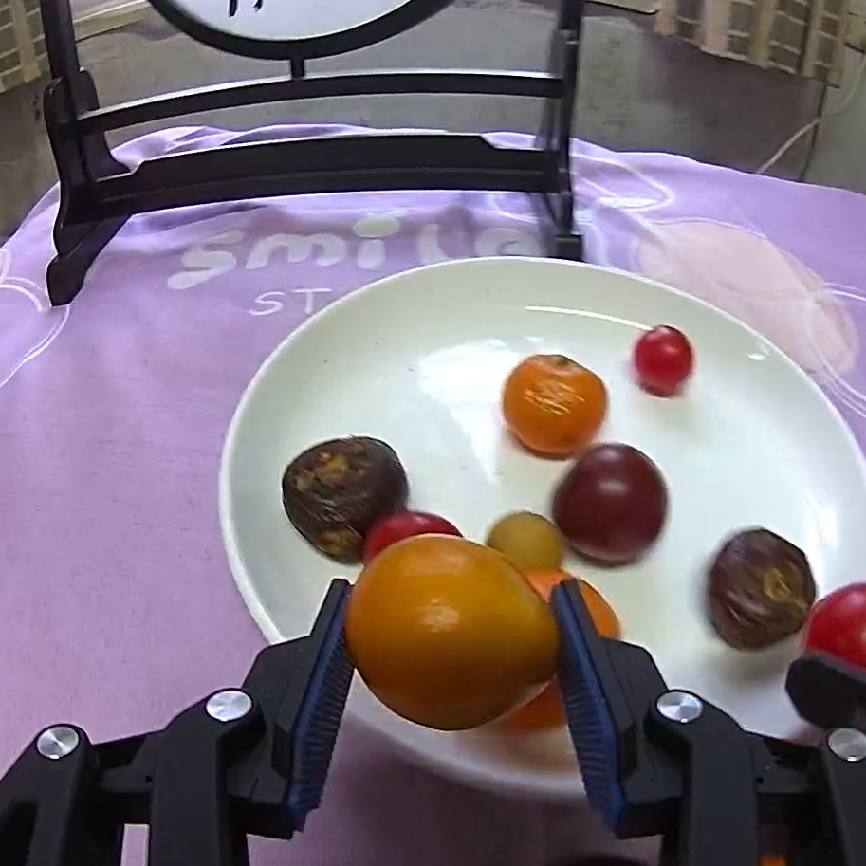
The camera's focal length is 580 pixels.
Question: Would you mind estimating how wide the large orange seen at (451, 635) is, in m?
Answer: 0.034 metres

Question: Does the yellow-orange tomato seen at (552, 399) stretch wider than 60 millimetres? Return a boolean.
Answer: false

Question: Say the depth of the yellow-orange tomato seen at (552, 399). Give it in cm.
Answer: 21.9 centimetres

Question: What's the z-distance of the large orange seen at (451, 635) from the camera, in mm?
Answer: 92 millimetres

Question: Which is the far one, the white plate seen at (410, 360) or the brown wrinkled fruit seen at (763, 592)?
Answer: the white plate

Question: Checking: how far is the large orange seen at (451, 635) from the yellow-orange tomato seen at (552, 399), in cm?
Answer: 14.2 centimetres

